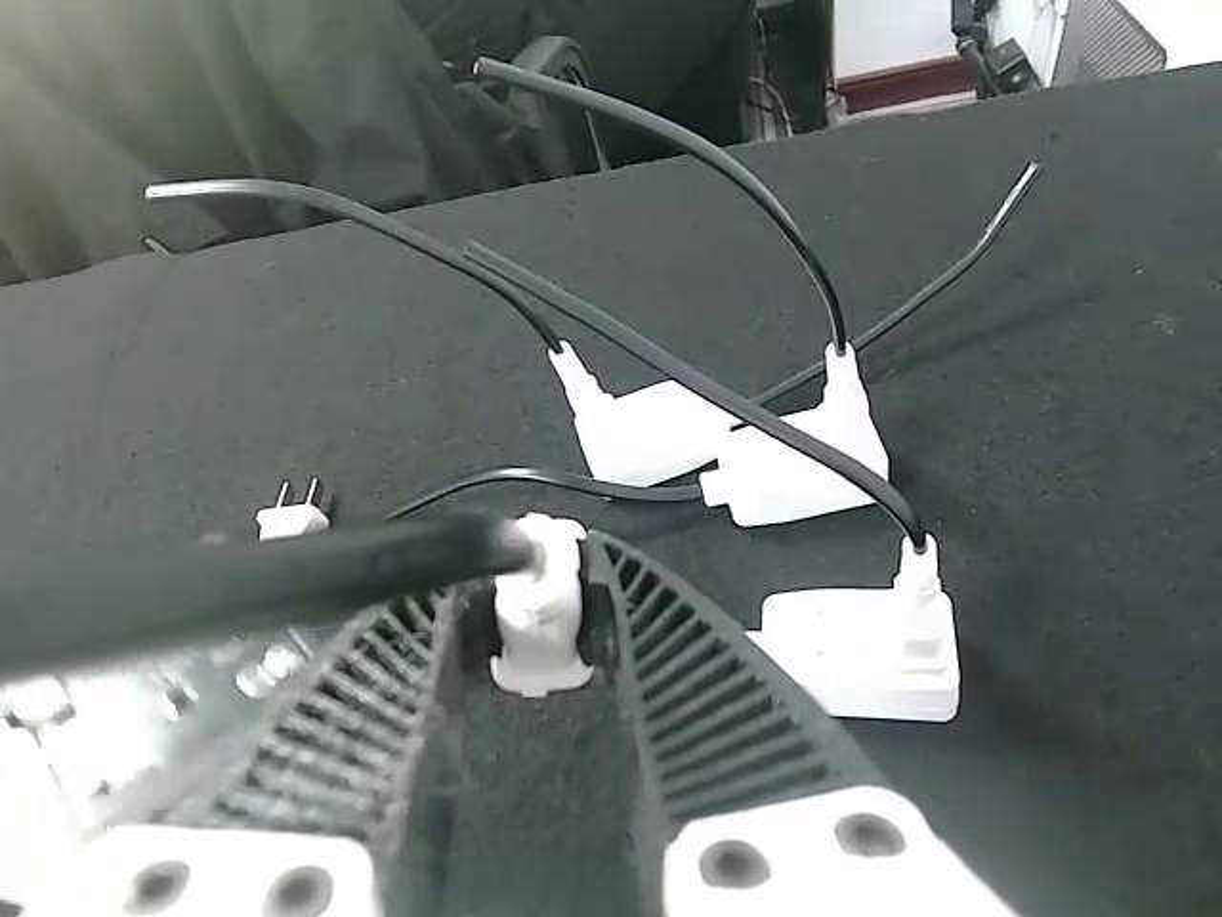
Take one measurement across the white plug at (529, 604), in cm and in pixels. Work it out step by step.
Actual size ≈ 1.2 cm
Edge pixels: (495, 604), (581, 604)
Size in pixels = 581 - 495 = 86 px
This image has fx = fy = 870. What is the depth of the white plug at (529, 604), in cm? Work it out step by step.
Depth = focal length * actual size / size in pixels = 870 * 1.2 / 86 = 12.1 cm
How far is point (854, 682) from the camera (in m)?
0.217
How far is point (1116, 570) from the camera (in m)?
0.235
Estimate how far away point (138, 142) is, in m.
0.507
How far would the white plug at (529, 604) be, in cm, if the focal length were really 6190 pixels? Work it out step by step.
Depth = focal length * actual size / size in pixels = 6190 * 1.2 / 86 = 86.4 cm
